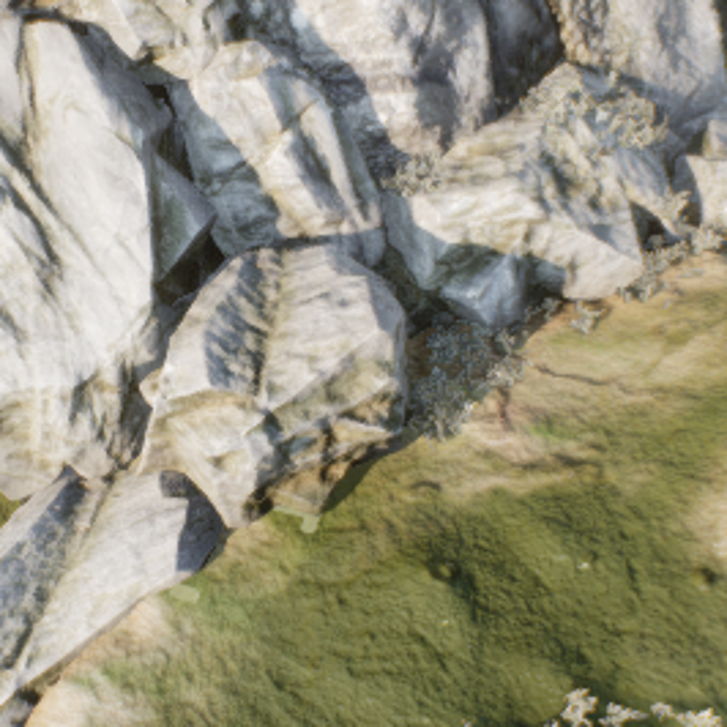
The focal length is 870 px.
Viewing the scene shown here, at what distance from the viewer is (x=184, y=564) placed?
1158cm

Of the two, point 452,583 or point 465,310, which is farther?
point 465,310

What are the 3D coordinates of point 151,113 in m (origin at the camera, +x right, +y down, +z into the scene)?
(-3.16, -3.69, 12.45)

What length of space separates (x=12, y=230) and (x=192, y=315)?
278 centimetres

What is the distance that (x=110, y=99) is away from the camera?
38.7ft

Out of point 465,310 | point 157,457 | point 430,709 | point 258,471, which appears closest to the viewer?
point 430,709

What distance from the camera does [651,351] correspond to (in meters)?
13.1

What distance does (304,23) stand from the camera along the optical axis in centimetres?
1316

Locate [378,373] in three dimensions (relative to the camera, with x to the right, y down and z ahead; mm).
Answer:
(93, 118, 11597)

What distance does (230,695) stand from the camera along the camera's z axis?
35.0 ft

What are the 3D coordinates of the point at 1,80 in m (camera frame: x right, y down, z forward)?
(-5.29, -4.15, 11.89)

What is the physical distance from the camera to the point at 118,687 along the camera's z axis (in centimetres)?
1091

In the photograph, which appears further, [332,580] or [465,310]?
[465,310]

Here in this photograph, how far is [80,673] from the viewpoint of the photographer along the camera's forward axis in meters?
11.1

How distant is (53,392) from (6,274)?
1.76 meters

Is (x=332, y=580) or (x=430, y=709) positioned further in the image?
(x=332, y=580)

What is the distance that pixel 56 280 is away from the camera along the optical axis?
37.9ft

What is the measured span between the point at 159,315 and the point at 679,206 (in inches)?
310

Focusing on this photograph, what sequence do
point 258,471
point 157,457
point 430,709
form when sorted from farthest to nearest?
point 157,457 → point 258,471 → point 430,709

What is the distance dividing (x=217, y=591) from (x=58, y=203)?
577 cm

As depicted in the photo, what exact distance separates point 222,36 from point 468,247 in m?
4.74

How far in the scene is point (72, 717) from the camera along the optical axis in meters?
10.8

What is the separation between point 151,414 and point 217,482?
1588mm
